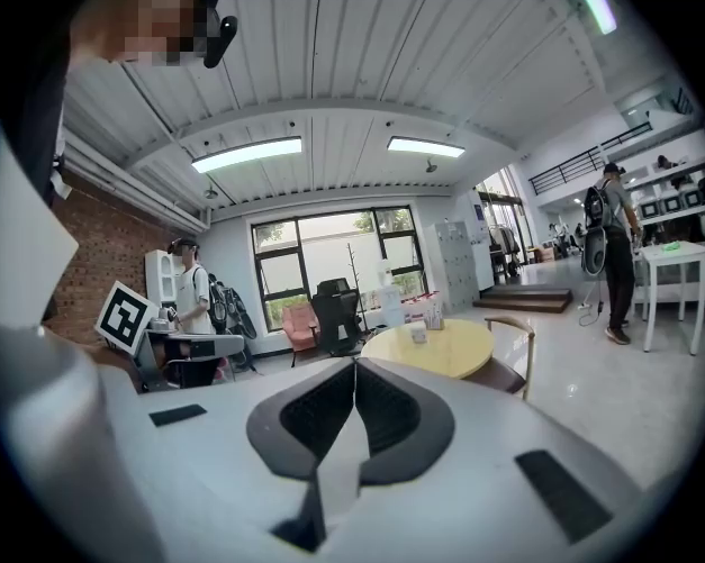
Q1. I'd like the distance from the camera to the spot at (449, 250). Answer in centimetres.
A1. roughly 308.1 cm

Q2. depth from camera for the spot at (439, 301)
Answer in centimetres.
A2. roughly 322.7 cm

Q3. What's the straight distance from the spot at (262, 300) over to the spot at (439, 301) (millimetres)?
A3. roughly 3546 mm

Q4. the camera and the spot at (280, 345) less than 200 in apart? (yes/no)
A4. yes

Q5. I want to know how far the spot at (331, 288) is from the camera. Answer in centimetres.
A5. roughly 170.7 cm

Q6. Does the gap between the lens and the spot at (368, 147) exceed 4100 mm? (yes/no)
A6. no

